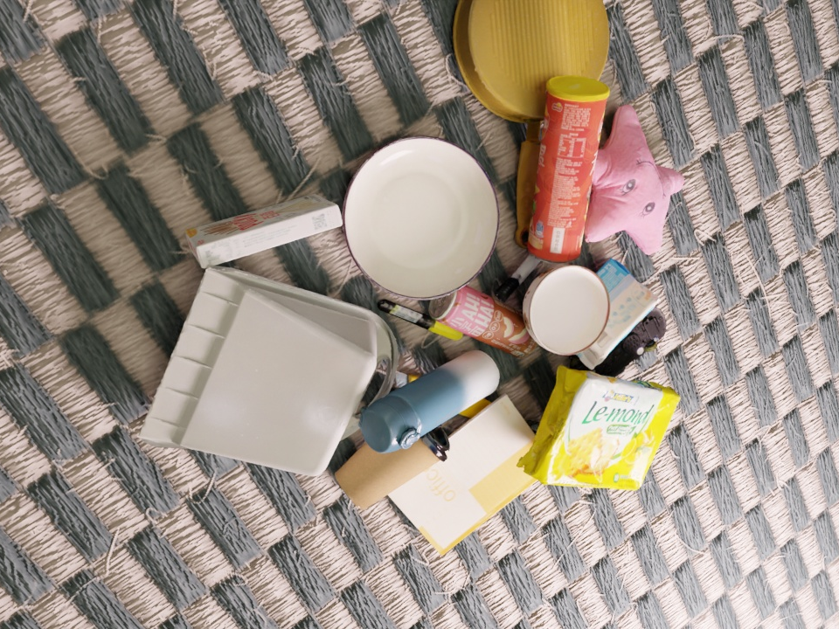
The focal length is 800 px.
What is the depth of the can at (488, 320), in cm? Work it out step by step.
Opposite edges: (430, 300), (532, 351)
True span across the view: about 14.6 cm
Span in the image = sqrt((532 - 430)^2 + (351 - 300)^2) = 114 px
Depth = focal length * true span / span in the image = 800 * 14.6 / 114 = 102.5 cm
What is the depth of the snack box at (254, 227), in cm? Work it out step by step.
Opposite edges: (190, 250), (339, 208)
True span across the view: about 16.9 cm
Span in the image = sqrt((339 - 190)^2 + (250 - 208)^2) = 155 px
Depth = focal length * true span / span in the image = 800 * 16.9 / 155 = 87.2 cm
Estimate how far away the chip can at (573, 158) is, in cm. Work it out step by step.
Opposite edges: (579, 76), (557, 262)
True span across the view: about 22.5 cm
Span in the image = sqrt((579 - 557)^2 + (262 - 76)^2) = 187 px
Depth = focal length * true span / span in the image = 800 * 22.5 / 187 = 96.3 cm
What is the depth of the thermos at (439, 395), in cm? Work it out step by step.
Opposite edges: (364, 440), (495, 362)
True span across the view: about 18.4 cm
Span in the image = sqrt((495 - 364)^2 + (440 - 362)^2) = 152 px
Depth = focal length * true span / span in the image = 800 * 18.4 / 152 = 96.8 cm
